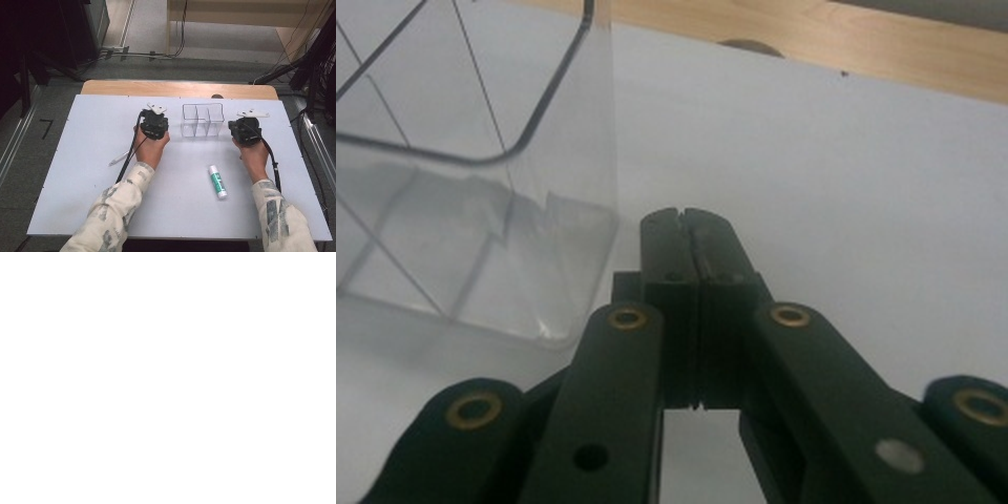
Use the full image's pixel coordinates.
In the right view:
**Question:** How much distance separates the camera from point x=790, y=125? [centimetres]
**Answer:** 21.0cm

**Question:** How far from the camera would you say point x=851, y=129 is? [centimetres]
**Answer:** 21.0cm

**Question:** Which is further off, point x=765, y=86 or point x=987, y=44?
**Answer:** Point x=987, y=44

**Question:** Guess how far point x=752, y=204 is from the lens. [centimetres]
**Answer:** 18.3cm

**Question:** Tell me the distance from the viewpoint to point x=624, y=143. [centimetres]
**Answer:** 19.6cm

